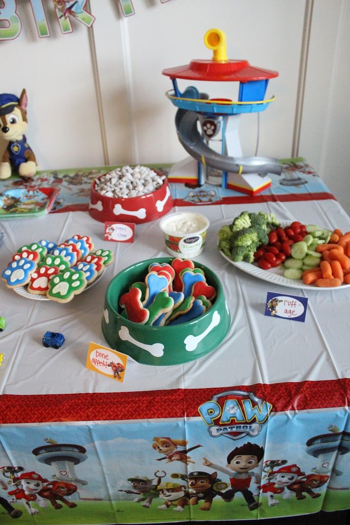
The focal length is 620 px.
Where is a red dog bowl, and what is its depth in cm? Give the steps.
Pixel: (131, 206)
Opposite edges: (89, 209), (172, 202)
Size in the image = √((172 − 89)² + (209 − 202)²) = 83 px
Physical size ≈ 20.4 cm
Distance from the camera = focal length × physical size ÷ size in the image = 620 × 20.4 ÷ 83 = 152.4 cm
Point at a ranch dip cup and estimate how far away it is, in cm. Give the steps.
Pixel: (184, 233)
Opposite edges: (183, 211), (186, 258)
Size in the image = √((186 − 183)² + (258 − 211)²) = 47 px
Physical size ≈ 10.3 cm
Distance from the camera = focal length × physical size ÷ size in the image = 620 × 10.3 ÷ 47 = 135.9 cm
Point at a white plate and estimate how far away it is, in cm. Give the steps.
Pixel: (44, 298)
Opposite edges: (14, 291), (99, 280)
Size in the image = √((99 − 14)² + (291 − 280)²) = 86 px
Physical size ≈ 17.1 cm
Distance from the camera = focal length × physical size ÷ size in the image = 620 × 17.1 ÷ 86 = 123.3 cm
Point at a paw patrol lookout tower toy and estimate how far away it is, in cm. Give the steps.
Pixel: (220, 120)
Opposite edges: (211, 29), (229, 188)
Size in the image = √((229 − 211)² + (188 − 29)²) = 160 px
Physical size ≈ 40.8 cm
Distance from the camera = focal length × physical size ÷ size in the image = 620 × 40.8 ÷ 160 = 158.1 cm
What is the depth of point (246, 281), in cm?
129.5
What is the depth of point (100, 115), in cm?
187.1
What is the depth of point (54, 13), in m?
1.704
